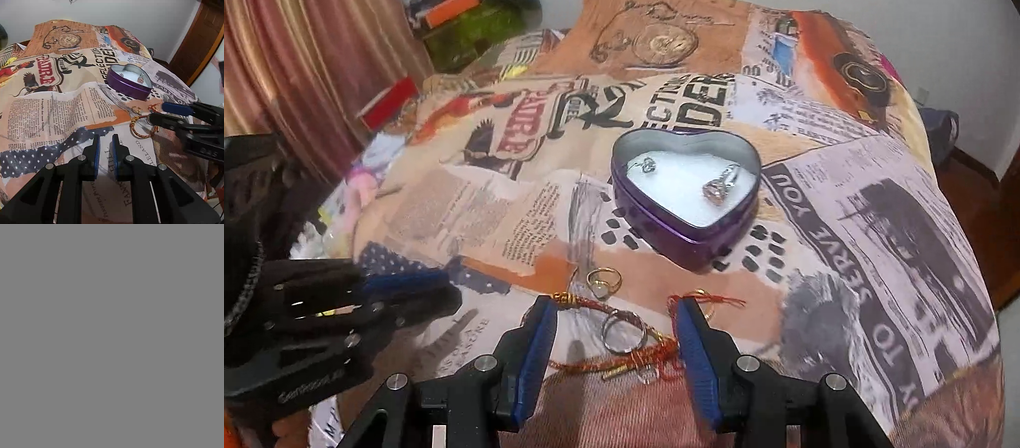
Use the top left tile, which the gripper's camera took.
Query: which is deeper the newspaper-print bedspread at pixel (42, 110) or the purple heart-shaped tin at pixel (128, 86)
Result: purple heart-shaped tin
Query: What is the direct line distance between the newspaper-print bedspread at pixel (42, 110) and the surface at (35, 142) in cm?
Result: 5.5
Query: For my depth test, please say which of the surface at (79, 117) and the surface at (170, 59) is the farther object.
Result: surface at (170, 59)
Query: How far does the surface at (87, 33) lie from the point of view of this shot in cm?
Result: 48.7
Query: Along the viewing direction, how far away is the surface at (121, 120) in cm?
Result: 16.4
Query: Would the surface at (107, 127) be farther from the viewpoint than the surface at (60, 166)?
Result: yes
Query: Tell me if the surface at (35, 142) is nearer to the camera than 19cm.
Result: yes
